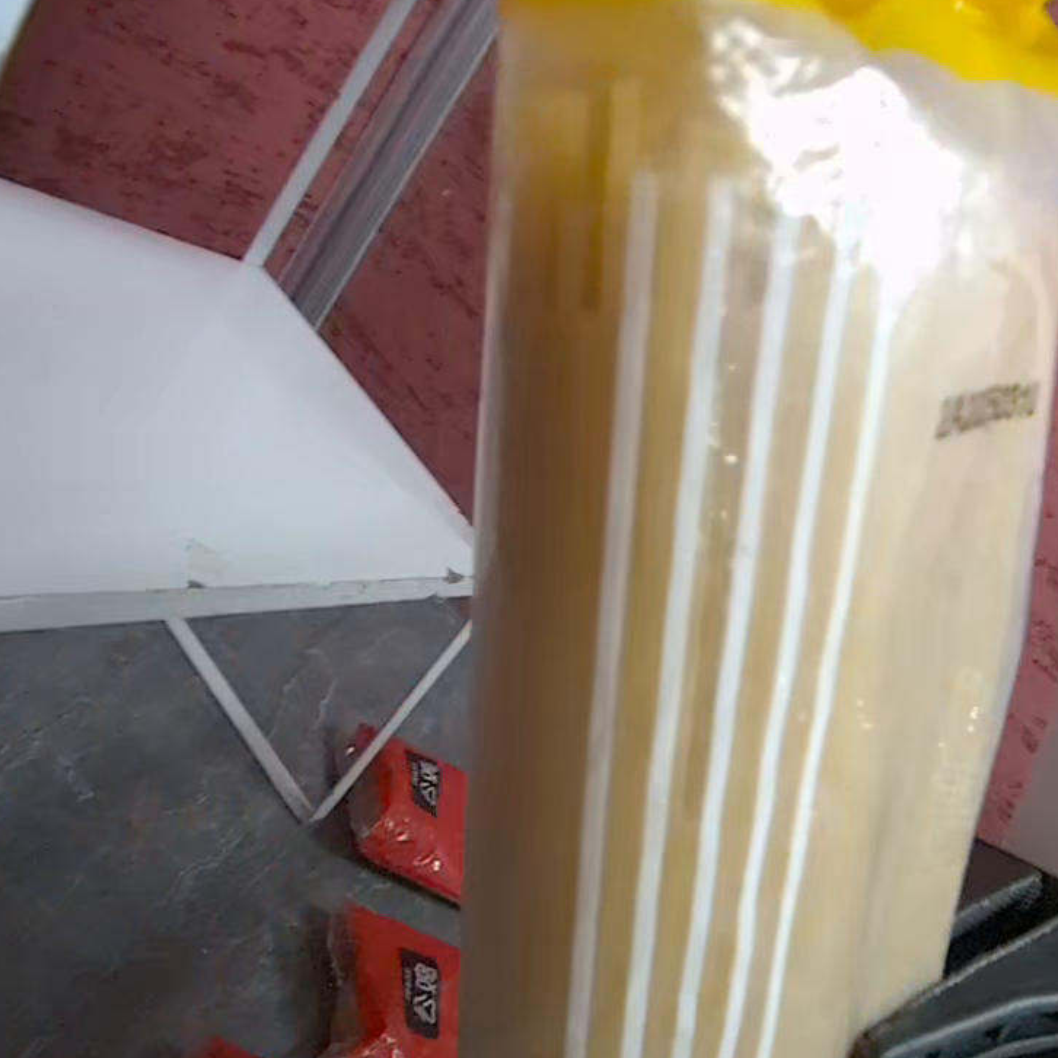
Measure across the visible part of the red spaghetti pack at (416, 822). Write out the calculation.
Physical size ≈ 6.3 cm
Opposite edges: (393, 873), (443, 763)
Apparent size = √((443 - 393)² + (873 - 763)²) = 121 px
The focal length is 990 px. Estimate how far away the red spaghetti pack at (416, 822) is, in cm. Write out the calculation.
Depth = focal length · physical size / apparent size = 990 · 6.3 / 121 = 51.5 cm
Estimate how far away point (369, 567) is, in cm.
35.1
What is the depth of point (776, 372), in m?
0.083
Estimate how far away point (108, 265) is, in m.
0.376
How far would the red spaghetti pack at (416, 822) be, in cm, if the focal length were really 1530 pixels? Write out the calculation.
Depth = focal length · physical size / apparent size = 1530 · 6.3 / 121 = 79.7 cm
